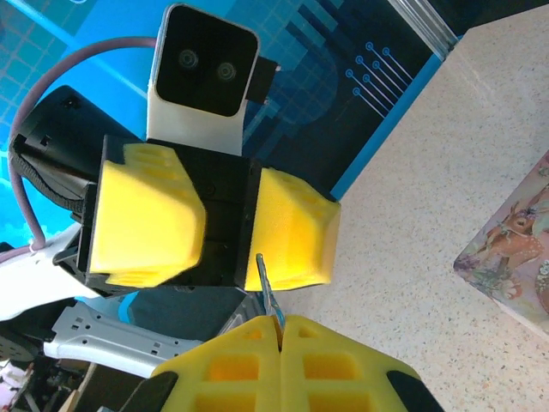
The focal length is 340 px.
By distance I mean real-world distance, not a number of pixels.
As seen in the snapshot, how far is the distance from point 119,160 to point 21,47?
2.261 ft

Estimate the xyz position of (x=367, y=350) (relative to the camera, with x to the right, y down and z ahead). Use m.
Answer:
(0.020, 0.030, 0.071)

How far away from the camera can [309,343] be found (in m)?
0.074

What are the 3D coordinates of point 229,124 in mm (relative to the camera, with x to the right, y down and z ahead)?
(-23, -43, 170)

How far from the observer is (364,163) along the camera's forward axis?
0.768m

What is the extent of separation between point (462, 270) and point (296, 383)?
29.4 centimetres

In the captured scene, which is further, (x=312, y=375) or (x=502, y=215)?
(x=502, y=215)

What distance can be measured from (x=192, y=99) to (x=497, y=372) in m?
0.357

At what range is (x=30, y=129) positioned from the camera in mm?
191

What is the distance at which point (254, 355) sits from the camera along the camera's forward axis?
7.1 cm

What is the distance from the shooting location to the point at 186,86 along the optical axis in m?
0.157

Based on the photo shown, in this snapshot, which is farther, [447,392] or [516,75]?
[516,75]

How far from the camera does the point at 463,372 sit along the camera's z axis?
33.6cm

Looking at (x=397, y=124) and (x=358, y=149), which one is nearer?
(x=397, y=124)

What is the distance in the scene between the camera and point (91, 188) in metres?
0.148

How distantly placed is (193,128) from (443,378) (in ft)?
1.171

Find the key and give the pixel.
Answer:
(268, 287)

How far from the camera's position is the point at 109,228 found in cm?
9.4
